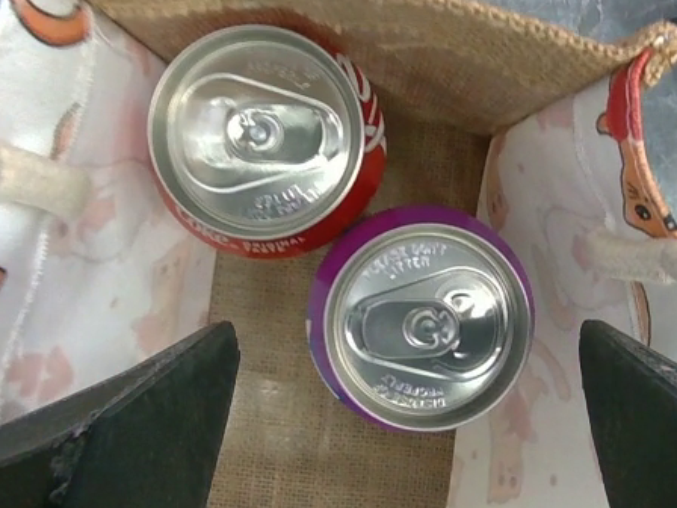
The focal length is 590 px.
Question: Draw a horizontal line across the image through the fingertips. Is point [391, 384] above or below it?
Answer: below

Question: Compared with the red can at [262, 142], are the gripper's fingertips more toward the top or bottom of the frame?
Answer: bottom

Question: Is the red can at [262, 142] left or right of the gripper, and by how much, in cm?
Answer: 3.6 centimeters to the left

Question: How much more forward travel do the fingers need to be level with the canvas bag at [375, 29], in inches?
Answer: 1.7 inches

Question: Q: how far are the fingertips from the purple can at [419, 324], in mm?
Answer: 6 millimeters

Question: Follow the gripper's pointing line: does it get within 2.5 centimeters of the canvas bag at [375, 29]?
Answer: no

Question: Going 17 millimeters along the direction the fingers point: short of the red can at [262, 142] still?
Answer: yes

